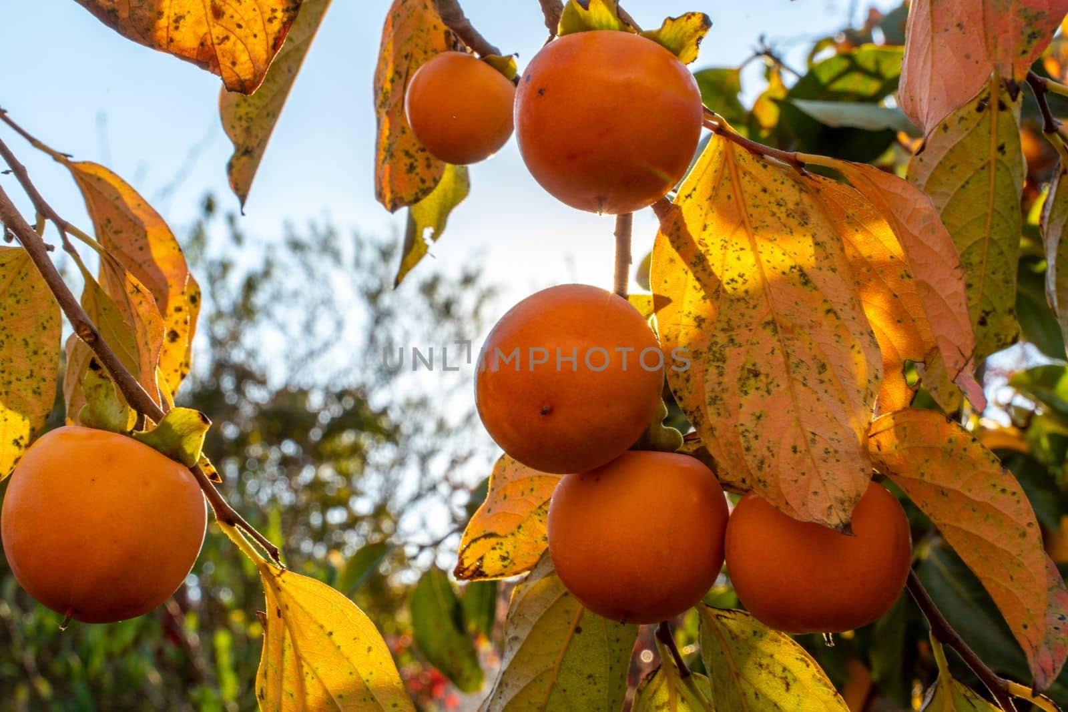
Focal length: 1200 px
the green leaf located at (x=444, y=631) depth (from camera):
87.0 cm
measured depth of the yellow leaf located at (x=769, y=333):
42.7 cm
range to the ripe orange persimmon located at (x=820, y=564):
42.3 cm
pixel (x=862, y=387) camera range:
41.6 cm
